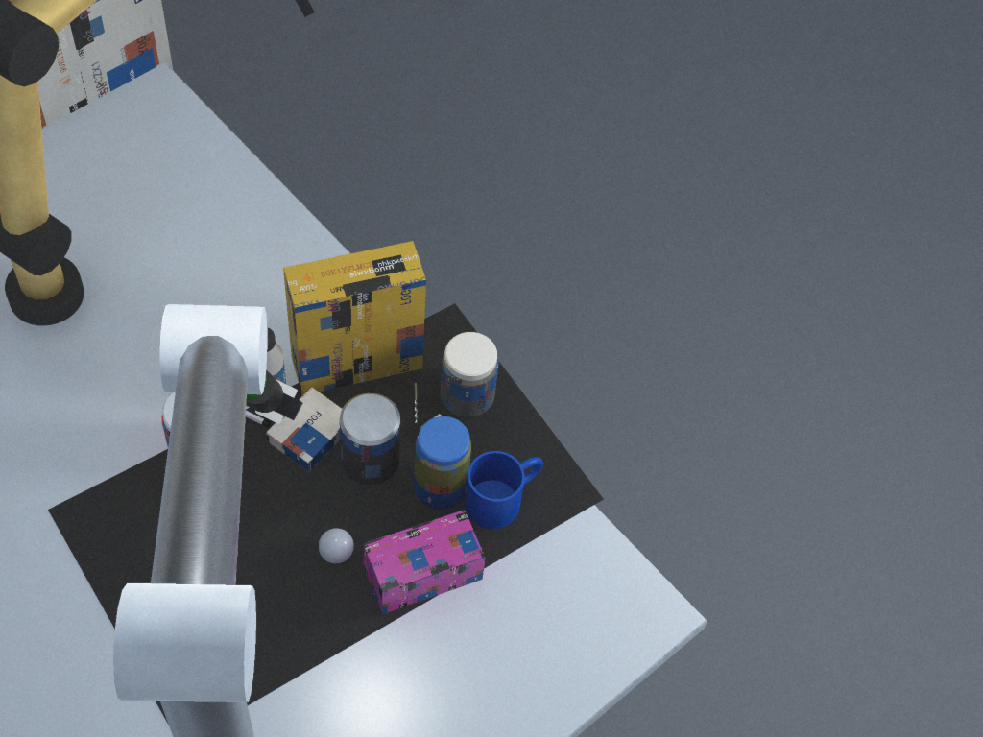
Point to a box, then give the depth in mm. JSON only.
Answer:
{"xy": [356, 317], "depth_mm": 1874}

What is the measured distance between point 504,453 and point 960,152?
1.630 m

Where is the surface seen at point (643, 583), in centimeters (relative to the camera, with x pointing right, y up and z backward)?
(18.8, -26.6, -188.2)

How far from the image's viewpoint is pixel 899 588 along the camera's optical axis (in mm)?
2576

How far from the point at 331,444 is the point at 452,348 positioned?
0.652ft

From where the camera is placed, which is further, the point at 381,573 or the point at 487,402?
the point at 487,402

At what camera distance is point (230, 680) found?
112.0 centimetres

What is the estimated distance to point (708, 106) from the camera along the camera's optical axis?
3.122 metres

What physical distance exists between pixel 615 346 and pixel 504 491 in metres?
0.913

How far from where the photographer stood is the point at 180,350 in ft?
4.814

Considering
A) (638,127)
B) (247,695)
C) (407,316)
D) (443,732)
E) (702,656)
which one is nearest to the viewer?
(247,695)

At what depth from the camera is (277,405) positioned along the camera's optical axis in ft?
5.512

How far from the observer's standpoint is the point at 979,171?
307.4cm

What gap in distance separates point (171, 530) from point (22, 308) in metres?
0.877

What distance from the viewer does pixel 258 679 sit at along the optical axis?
178.7cm

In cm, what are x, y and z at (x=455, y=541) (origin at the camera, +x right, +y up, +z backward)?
(-4.3, -20.7, -182.3)

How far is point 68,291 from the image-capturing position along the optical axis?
2.015 meters

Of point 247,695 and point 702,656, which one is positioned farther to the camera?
point 702,656
